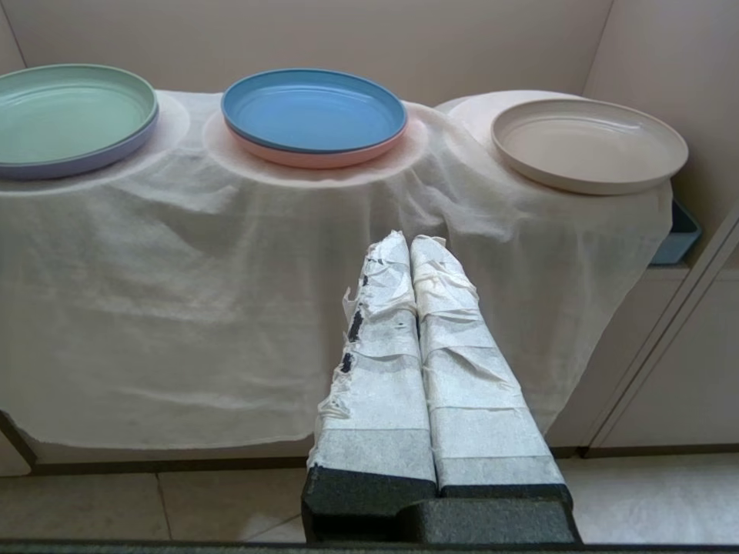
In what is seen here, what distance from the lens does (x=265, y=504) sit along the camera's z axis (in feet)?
2.410

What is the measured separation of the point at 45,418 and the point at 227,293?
240 millimetres

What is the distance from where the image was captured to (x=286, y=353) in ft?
1.632

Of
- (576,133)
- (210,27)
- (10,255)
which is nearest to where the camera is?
(10,255)

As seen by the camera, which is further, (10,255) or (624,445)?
(624,445)

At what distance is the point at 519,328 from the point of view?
1.760ft

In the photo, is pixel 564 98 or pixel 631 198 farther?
pixel 564 98

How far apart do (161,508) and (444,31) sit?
797 mm

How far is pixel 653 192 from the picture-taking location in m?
0.497

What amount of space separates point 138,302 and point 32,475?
1.620ft

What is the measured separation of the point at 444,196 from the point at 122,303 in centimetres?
32.1

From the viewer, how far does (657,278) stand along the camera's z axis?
538mm

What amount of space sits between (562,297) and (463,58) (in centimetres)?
40.7

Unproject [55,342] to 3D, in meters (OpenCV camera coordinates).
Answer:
(-0.294, 0.062, 0.465)

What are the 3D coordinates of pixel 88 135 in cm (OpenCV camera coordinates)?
(-28.2, -14.2, 50.3)

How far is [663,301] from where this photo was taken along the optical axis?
22.12 inches

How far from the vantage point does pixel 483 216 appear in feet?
1.628

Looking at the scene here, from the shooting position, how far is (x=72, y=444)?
0.529 metres

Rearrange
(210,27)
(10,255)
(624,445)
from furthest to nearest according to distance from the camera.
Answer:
(624,445) > (210,27) > (10,255)

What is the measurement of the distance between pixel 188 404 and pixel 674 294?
0.534 meters

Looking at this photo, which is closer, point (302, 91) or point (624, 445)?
point (302, 91)

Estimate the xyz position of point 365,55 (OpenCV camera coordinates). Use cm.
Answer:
(-0.6, -31.6, 72.1)

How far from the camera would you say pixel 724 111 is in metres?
0.493
